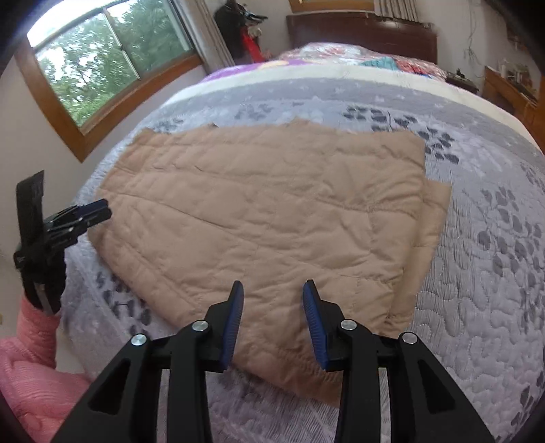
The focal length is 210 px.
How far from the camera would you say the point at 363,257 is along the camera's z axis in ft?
0.432

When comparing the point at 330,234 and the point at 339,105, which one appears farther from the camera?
the point at 339,105

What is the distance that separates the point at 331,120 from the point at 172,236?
0.286m

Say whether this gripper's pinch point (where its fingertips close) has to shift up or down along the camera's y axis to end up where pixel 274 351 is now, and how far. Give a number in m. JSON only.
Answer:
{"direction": "down", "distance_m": 0.040}

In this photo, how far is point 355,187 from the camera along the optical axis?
0.522 ft

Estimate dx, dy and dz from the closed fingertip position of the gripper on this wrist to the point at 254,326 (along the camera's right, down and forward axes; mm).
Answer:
(-13, 26, 2)

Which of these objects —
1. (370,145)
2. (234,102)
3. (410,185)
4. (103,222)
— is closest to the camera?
(410,185)

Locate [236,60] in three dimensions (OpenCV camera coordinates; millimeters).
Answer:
(-387, -1840, 1642)

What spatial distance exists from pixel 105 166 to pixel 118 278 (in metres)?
0.546

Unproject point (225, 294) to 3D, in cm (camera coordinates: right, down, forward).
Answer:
(-3.6, 4.6, 15.3)

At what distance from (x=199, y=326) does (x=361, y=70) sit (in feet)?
2.176

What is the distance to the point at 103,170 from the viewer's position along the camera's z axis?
50.9cm

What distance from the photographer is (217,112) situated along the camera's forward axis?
0.430 meters

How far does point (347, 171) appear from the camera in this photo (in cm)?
17.0

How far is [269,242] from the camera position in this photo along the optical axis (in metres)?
0.160

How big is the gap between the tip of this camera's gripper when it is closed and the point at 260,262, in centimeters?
3.1

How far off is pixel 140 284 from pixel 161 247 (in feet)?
0.160

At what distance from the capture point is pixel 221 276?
16.0 centimetres

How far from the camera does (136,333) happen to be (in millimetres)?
189

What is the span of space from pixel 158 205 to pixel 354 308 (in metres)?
0.222

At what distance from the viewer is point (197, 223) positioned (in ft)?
0.625

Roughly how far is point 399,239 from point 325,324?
3.45 inches

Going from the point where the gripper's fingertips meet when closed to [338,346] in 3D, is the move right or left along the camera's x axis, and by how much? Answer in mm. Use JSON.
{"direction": "right", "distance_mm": 24}

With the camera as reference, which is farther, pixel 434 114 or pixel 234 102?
pixel 234 102

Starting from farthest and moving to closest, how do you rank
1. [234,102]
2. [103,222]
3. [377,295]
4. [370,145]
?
[234,102]
[103,222]
[370,145]
[377,295]

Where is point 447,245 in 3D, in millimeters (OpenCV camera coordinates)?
(171, 12, 152)

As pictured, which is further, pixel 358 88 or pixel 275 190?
pixel 358 88
